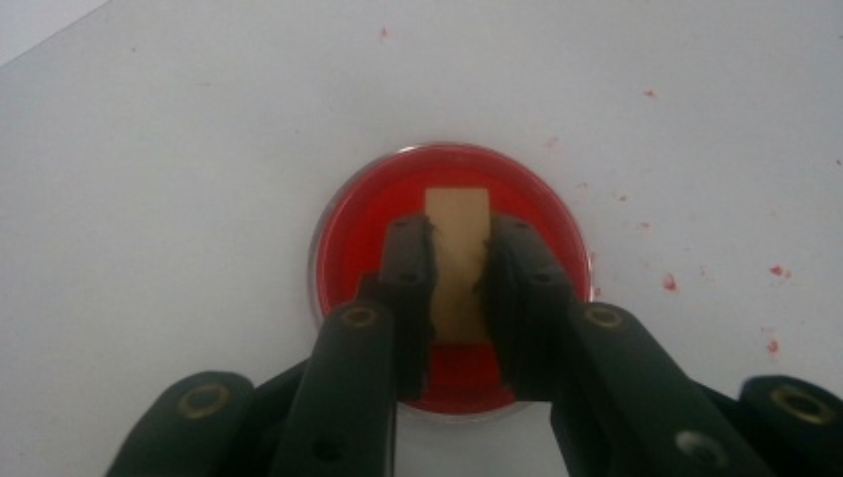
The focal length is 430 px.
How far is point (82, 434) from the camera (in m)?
0.112
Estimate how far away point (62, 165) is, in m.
0.132
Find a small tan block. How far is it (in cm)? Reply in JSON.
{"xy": [458, 261], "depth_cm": 10.1}
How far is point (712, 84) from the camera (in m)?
0.167
